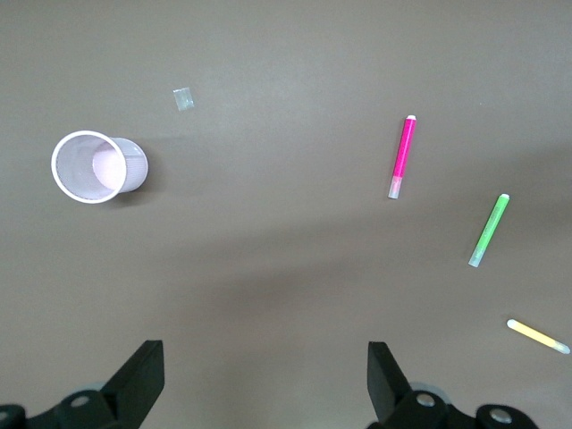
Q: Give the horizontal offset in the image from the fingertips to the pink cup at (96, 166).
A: 26.3 cm to the left.
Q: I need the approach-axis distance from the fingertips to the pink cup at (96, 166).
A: 33.6 cm.
